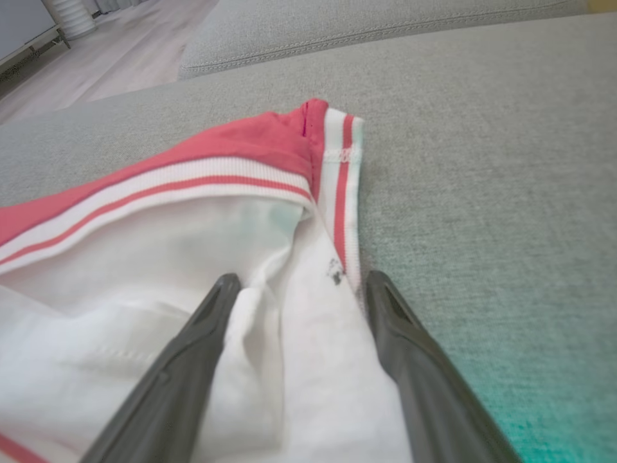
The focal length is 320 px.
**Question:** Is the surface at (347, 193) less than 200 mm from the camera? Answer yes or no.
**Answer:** yes

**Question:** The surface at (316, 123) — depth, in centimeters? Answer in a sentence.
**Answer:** The camera sees the surface at (316, 123) at a depth of 13 cm.

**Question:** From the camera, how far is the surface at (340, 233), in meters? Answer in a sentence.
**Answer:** The distance from the camera to the surface at (340, 233) is 0.11 m.

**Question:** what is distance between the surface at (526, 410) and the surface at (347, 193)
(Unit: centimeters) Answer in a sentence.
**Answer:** A straight line from the surface at (526, 410) to the surface at (347, 193) would be 8 cm long.

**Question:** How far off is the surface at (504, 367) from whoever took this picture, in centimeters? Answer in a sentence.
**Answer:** The estimated depth of the surface at (504, 367) from the camera is 8 cm.

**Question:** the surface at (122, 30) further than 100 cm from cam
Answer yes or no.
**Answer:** yes

